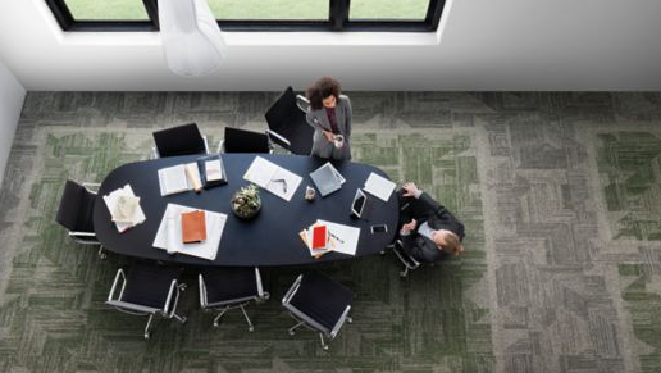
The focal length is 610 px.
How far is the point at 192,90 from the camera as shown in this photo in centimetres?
624

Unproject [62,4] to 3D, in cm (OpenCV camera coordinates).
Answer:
(-243, -164, 547)

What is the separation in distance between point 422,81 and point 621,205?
7.22ft

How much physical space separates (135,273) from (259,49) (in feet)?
7.64

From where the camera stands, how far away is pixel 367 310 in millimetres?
5278

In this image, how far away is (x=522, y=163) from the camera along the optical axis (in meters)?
5.96

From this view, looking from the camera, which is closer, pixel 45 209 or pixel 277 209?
pixel 277 209

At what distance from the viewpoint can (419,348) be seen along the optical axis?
5.14 metres

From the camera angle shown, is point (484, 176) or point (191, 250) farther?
point (484, 176)

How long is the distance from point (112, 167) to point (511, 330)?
3976mm

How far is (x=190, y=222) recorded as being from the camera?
4.63m

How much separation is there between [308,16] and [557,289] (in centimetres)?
331

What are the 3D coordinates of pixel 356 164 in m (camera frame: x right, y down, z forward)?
(0.21, -0.18, 4.98)

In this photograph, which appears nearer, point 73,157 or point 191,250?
point 191,250

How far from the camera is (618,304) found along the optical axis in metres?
5.33

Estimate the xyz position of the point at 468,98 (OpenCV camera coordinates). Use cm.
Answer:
(140, -90, 628)

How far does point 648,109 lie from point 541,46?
1.45m

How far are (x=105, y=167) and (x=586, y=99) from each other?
4837 millimetres

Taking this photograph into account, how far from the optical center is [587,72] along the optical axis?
6.07m

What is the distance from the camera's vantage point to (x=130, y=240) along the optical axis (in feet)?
15.1

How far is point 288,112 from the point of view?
5525 mm
